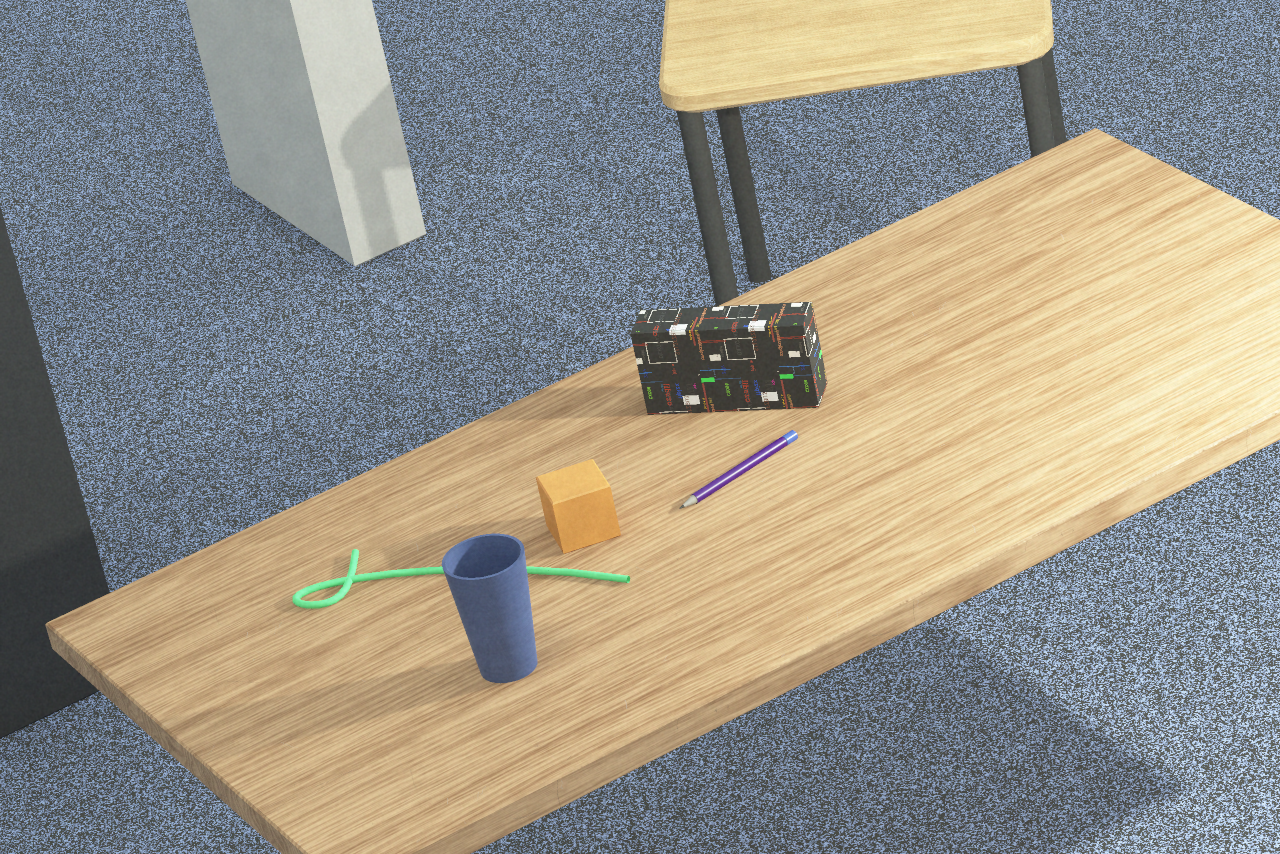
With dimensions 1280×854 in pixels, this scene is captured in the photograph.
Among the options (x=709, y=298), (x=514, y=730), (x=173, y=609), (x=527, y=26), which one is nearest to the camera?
(x=514, y=730)

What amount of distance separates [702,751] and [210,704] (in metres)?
1.036

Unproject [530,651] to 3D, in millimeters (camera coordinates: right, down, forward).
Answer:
(-92, 188, 4063)

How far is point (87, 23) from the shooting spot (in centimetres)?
694.0

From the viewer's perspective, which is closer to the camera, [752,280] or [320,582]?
[320,582]

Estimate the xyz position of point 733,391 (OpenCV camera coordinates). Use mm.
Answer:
(84, -32, 4373)

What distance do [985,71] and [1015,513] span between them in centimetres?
220.9

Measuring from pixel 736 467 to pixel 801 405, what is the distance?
0.385ft

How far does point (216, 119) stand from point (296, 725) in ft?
7.836

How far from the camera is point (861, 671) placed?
5.134 m

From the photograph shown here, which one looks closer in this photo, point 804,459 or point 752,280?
point 804,459

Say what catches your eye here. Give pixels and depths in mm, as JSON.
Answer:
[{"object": "block", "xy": [578, 506], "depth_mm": 4208}, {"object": "box", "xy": [729, 358], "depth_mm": 4355}]

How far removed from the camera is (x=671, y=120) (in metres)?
6.332

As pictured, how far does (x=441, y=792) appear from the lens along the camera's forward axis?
394.3 centimetres

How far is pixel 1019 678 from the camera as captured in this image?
5068mm

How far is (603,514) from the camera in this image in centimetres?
421.9

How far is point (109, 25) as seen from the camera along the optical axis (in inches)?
272.42

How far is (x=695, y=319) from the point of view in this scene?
171.81 inches
